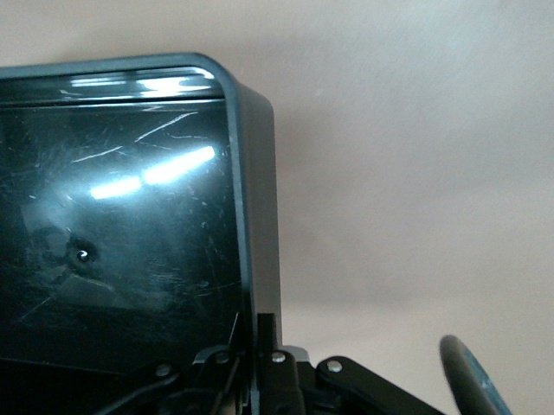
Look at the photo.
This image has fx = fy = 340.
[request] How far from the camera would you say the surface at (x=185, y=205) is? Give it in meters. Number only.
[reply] 0.228
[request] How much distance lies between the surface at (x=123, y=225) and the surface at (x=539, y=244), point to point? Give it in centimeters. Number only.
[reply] 36.0
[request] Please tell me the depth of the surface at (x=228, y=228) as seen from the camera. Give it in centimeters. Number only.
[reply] 22.7
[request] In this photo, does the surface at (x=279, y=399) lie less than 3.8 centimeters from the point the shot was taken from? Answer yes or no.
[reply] No.
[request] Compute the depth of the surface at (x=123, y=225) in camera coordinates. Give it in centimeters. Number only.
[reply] 24.2
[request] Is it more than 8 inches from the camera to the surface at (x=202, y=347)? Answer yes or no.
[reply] Yes.
